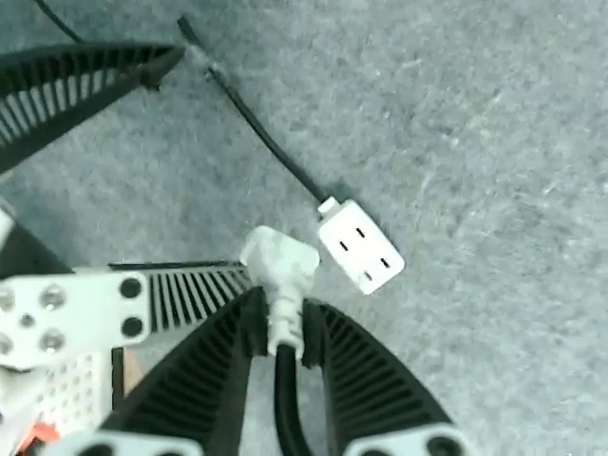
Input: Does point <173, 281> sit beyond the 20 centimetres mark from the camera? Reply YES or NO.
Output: NO
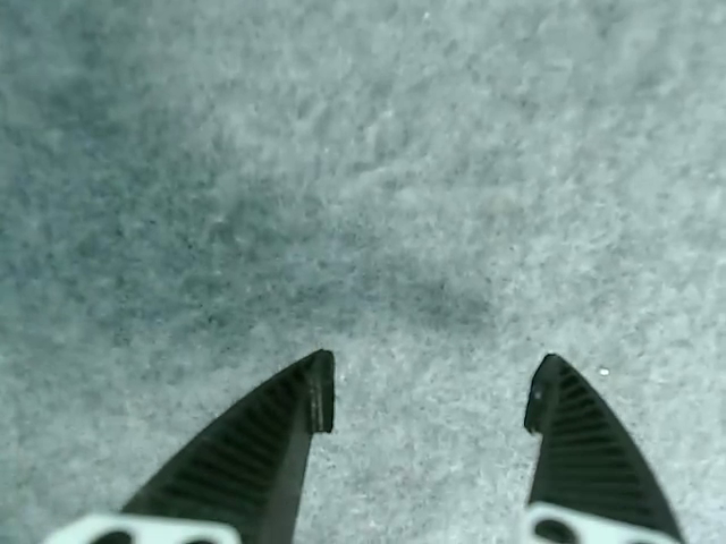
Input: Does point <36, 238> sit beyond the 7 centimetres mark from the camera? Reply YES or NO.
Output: YES
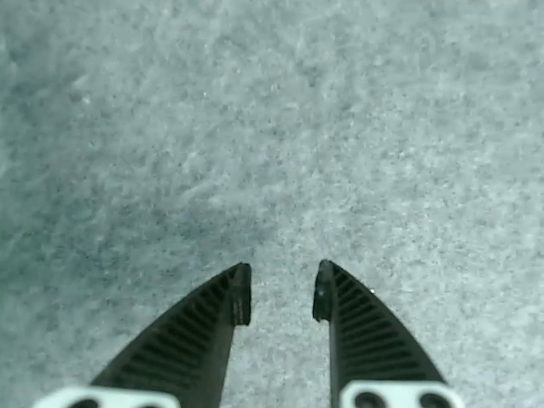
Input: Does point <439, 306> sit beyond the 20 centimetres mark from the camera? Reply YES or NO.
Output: NO
